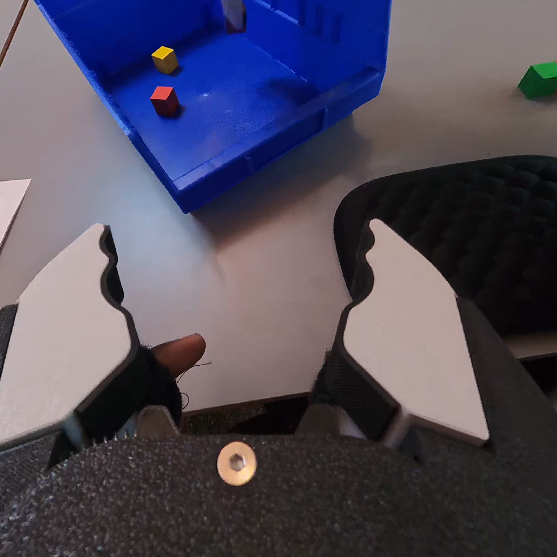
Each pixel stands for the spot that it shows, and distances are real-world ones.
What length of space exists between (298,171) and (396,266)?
0.677ft

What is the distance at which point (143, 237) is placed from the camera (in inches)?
10.53

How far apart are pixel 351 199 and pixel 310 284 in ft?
0.243

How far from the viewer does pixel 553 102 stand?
0.974 feet

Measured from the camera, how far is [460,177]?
25.3cm

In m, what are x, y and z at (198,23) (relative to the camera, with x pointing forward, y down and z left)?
(0.381, -0.344, 0.107)

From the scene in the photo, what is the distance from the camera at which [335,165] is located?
0.935 feet

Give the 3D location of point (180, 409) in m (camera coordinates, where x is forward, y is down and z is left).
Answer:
(0.151, 0.057, 0.046)

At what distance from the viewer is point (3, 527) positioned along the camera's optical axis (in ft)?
0.144

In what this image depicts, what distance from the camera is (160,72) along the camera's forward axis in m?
0.354

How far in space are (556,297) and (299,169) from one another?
0.193 metres

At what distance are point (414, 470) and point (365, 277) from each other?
0.053 meters

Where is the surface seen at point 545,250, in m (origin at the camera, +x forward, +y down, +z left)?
(0.227, -0.021, -0.166)

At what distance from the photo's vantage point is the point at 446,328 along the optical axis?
0.275 ft

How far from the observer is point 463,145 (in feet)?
0.935

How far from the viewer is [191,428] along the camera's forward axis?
0.222 m
